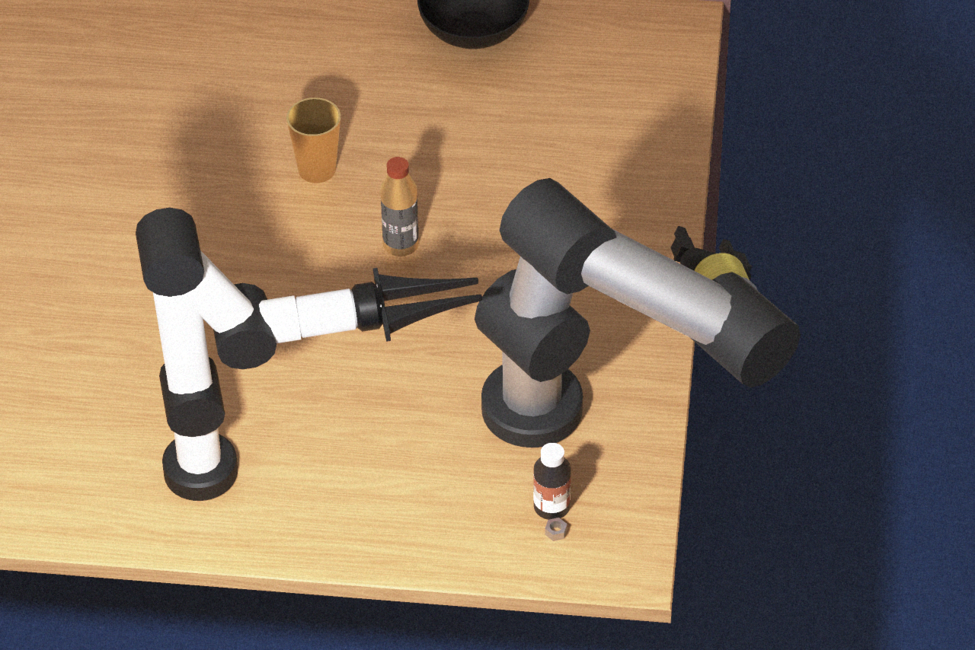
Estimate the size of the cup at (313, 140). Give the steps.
True size: about 12.0 cm
Edge pixels: (313, 97), (313, 182)
Size in pixels = 182 - 97 = 85 px
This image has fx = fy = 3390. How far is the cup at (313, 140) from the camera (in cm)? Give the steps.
Depth = focal length * true size / size in pixels = 3390 * 12.0 / 85 = 478.6 cm
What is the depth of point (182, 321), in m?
4.198
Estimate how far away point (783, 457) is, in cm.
529.8
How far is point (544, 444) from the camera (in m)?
4.486
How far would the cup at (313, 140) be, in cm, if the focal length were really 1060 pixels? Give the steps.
Depth = focal length * true size / size in pixels = 1060 * 12.0 / 85 = 149.6 cm
